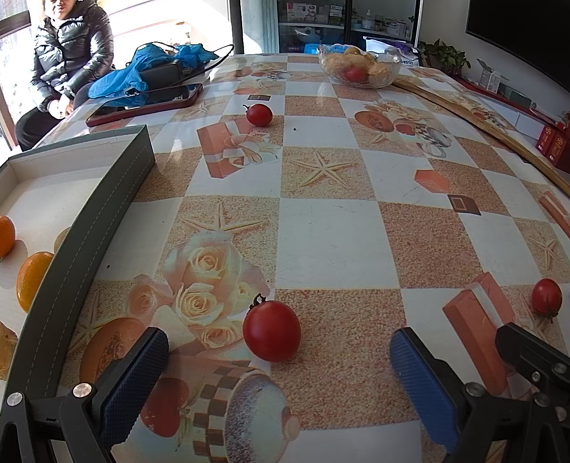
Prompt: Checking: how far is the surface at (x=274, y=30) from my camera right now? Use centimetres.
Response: 130.2

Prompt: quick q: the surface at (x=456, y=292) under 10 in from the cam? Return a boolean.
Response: True

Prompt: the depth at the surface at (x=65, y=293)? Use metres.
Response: 0.104

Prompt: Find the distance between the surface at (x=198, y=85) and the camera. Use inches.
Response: 13.1

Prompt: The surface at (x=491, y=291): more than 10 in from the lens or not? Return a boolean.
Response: False

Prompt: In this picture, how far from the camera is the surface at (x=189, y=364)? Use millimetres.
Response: 103

